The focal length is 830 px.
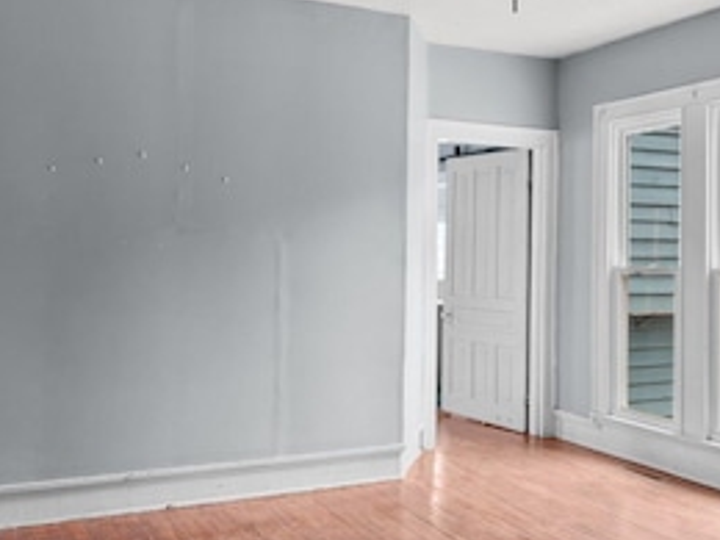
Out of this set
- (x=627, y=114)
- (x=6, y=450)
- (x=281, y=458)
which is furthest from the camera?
(x=627, y=114)

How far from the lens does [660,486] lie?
498 centimetres

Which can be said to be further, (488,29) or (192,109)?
(488,29)

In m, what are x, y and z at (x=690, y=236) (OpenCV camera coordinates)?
(2.02, -0.21, 5.14)

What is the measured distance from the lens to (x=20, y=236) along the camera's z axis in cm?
400

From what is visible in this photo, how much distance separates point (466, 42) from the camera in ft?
18.6

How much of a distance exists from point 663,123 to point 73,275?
3759 mm

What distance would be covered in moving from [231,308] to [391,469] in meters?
1.42

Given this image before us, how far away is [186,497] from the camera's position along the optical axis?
14.5 ft

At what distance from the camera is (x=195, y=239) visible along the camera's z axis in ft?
14.5

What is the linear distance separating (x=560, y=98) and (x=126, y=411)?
12.6 feet

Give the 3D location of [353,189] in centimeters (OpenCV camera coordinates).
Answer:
(-5, -48, 488)

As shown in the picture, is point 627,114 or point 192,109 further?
point 627,114

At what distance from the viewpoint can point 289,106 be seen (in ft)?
15.3

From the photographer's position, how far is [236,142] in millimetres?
4519

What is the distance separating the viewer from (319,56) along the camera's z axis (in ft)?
15.6

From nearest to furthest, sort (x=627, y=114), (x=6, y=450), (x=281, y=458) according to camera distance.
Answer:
(x=6, y=450)
(x=281, y=458)
(x=627, y=114)

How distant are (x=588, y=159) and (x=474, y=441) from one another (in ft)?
7.05

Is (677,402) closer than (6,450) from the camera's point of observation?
No

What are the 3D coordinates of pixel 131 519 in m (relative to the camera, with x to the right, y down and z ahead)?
(-1.16, 1.25, 4.18)

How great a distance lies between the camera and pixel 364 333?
16.3 ft

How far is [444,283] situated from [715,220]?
2.36 m

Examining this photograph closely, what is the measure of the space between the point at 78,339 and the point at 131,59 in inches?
57.9
